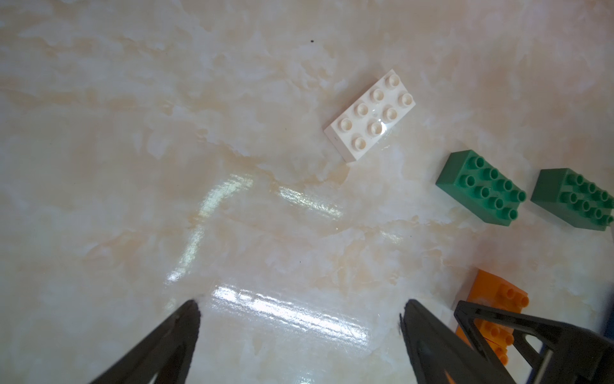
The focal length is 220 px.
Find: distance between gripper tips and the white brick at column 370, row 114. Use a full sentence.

The distance separating the white brick at column 370, row 114 from the fingertips is 0.129 metres.

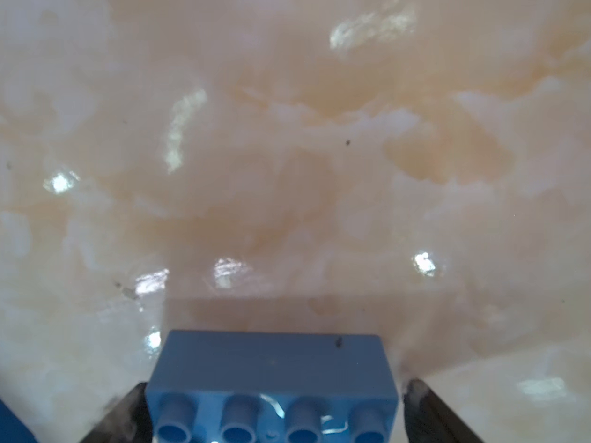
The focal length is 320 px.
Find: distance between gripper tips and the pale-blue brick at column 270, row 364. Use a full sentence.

The distance separating the pale-blue brick at column 270, row 364 from the fingertips is 0.019 metres.

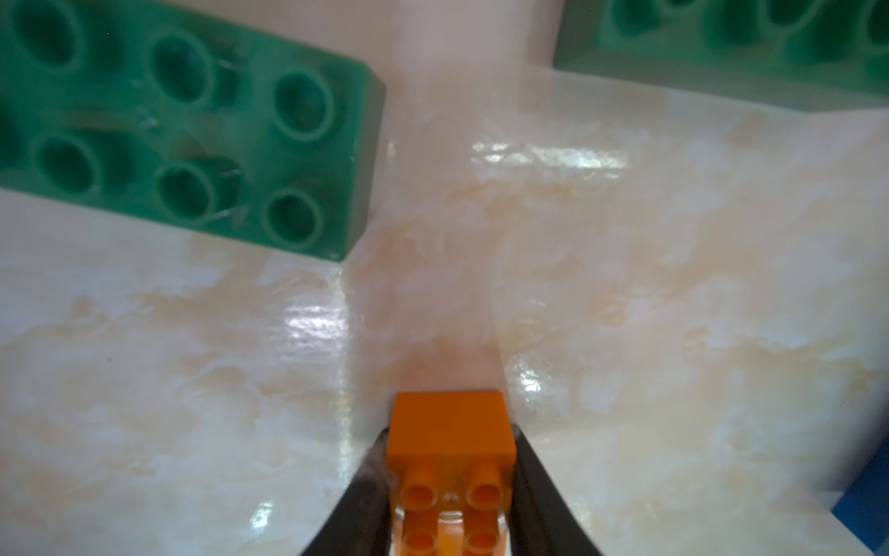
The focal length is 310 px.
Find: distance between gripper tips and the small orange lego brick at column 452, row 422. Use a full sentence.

The distance separating the small orange lego brick at column 452, row 422 from the fingertips is 0.018 metres.

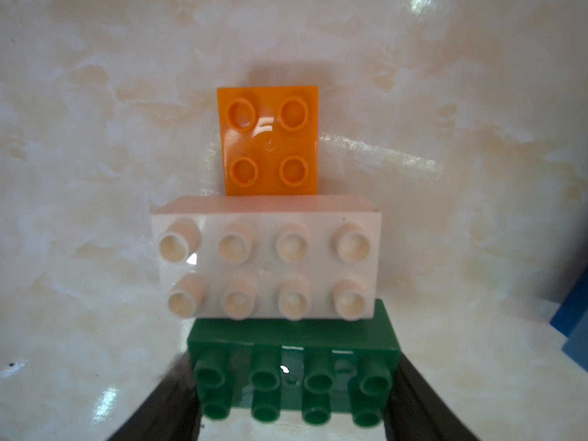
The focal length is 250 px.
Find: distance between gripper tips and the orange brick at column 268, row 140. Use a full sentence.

The distance separating the orange brick at column 268, row 140 from the fingertips is 0.075 metres.

